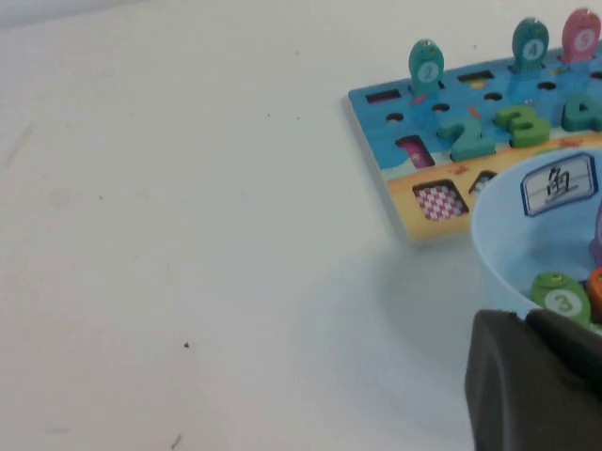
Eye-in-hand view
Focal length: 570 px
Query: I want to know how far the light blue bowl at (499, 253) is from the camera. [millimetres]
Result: around 252 mm
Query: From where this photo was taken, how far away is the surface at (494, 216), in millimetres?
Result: around 247 mm
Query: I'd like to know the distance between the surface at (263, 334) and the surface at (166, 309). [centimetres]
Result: around 5.2 cm
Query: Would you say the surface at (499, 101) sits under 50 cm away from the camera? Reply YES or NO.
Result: YES
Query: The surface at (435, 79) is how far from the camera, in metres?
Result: around 0.370 m
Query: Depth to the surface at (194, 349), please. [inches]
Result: around 10.2 in
